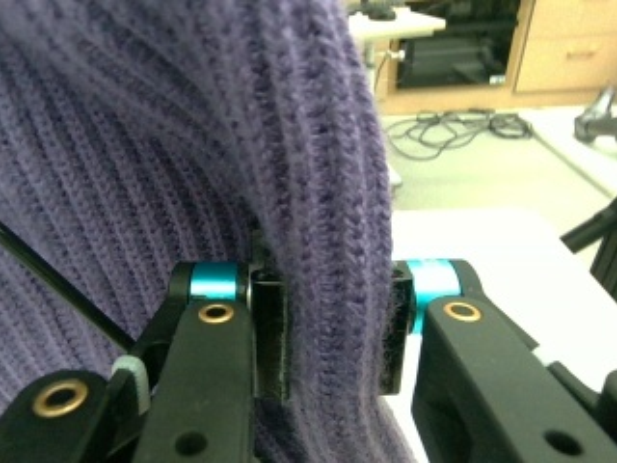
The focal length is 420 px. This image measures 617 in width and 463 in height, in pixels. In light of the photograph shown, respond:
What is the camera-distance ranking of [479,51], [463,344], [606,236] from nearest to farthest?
[463,344]
[606,236]
[479,51]

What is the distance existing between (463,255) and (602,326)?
4.17 inches

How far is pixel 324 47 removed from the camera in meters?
0.066

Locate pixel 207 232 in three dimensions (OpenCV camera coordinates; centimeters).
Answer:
(-2.5, 0.0, 10.2)

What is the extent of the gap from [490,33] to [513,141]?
0.659m

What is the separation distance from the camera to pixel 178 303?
7.9cm

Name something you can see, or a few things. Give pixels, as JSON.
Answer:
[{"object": "beanie", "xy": [103, 124]}]

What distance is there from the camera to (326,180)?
71 mm

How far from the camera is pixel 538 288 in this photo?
338 millimetres

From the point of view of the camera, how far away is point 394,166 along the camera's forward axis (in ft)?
6.509

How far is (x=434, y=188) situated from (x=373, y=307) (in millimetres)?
1808

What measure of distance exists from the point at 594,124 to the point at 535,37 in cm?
67.6

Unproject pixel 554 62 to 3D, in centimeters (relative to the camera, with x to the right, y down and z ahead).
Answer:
(131.9, -91.3, 237.9)

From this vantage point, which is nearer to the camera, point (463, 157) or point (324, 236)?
point (324, 236)

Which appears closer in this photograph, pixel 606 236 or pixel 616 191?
pixel 606 236

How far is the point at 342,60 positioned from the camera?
6.7 cm

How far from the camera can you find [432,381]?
71 millimetres

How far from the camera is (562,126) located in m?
2.202
